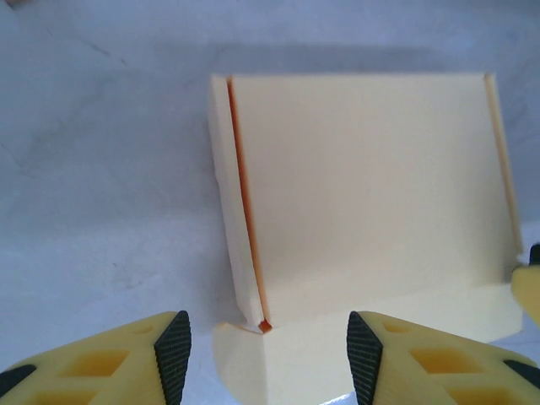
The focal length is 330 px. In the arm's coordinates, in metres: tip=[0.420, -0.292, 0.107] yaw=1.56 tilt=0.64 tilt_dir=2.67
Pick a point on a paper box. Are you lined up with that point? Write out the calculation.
Paper box: pixel (368, 200)
Where the gripper would land if lowered straight down: (217, 289)
Gap right in the picture ≈ 0.060 m
Gap up in the picture ≈ 0.043 m
Picture right, in the arm's axes = (cos(yaw), sin(yaw)) = (cos(1.56), sin(1.56)) = (0.011, 1.000)
Picture up, in the arm's axes = (-sin(yaw), cos(yaw)) = (-1.000, 0.011)
Move = gap right × picture right + gap up × picture up = 0.060 × (0.011, 1.000) + 0.043 × (-1.000, 0.011) = (-0.042, 0.060) m
Goal = tip + move = (0.420, -0.292) + (-0.042, 0.060) = (0.378, -0.232) m
Length of the move = √((-0.042)² + 0.060²) = 0.073 m
Lined up (within 0.02 m)? 0.073 ≥ 0.02, so no
